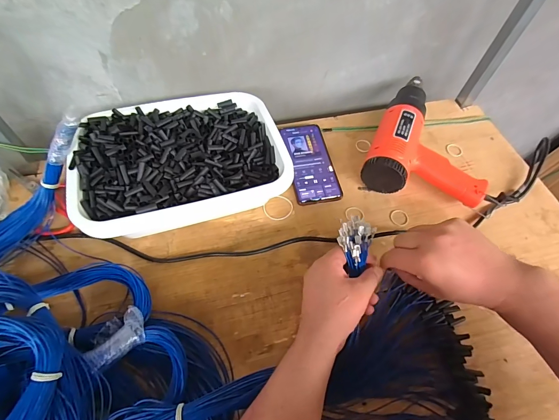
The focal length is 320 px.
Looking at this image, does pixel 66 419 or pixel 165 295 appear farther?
pixel 165 295

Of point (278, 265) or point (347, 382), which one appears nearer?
point (347, 382)

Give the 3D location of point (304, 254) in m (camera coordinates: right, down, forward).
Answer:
(0.037, 0.066, 0.469)

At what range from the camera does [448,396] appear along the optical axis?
37.6cm

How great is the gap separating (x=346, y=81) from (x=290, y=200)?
12.06 inches

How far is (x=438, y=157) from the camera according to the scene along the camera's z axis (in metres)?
0.518

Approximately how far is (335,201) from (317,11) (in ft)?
1.044

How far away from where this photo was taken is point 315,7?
52.1cm

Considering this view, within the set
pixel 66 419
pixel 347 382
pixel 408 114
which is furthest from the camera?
pixel 408 114

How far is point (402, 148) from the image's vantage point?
492 mm

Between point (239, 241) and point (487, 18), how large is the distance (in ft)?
2.140

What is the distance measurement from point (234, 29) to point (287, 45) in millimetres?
103

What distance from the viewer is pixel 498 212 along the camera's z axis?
0.505 meters

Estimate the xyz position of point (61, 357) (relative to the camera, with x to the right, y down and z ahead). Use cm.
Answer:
(-22.0, 14.8, 31.8)

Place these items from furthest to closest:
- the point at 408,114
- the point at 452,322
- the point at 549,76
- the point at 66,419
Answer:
1. the point at 549,76
2. the point at 408,114
3. the point at 452,322
4. the point at 66,419

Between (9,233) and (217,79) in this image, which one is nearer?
(9,233)

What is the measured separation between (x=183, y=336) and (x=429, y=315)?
0.319 metres

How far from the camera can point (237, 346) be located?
1.303ft

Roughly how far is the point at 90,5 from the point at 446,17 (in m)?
0.599

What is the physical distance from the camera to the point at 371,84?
0.666 metres

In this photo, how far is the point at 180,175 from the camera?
0.427m

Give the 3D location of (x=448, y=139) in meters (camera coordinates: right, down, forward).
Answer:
(0.326, -0.135, 0.607)

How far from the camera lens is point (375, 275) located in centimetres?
38.9
